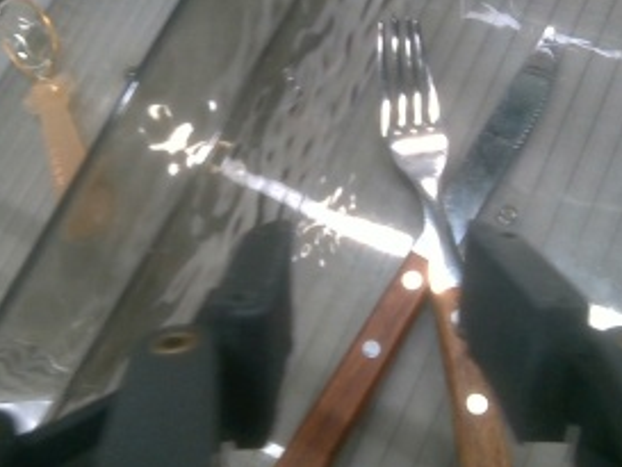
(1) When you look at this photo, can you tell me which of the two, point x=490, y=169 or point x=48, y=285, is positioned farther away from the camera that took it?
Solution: Point x=490, y=169
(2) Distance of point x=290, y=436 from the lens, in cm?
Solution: 17.8 cm
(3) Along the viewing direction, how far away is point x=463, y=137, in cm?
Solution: 19.1 cm
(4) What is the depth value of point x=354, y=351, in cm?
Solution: 16.8 cm
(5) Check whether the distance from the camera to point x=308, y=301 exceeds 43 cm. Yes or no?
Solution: No
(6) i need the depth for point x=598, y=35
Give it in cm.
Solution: 19.1 cm
